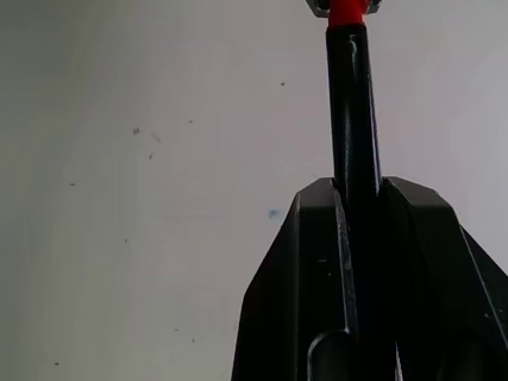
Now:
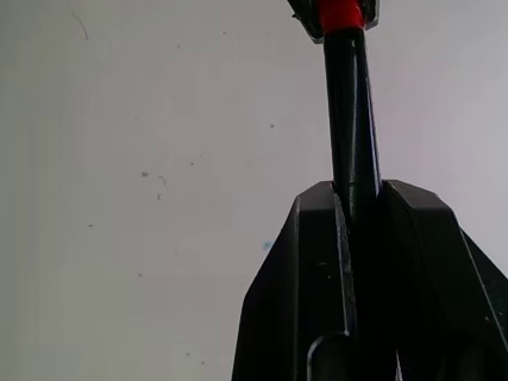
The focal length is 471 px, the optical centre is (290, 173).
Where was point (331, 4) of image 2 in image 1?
moved
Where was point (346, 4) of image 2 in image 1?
moved
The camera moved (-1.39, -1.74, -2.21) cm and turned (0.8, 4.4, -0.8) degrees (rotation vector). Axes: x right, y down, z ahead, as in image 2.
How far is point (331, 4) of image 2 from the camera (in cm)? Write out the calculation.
Same point in image 1: it moved, so can't triangulate
Depth by eye: about 10.6 cm
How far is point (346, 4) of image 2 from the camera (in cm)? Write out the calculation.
Same point in image 1: it moved, so can't triangulate
Depth by eye: about 10.6 cm
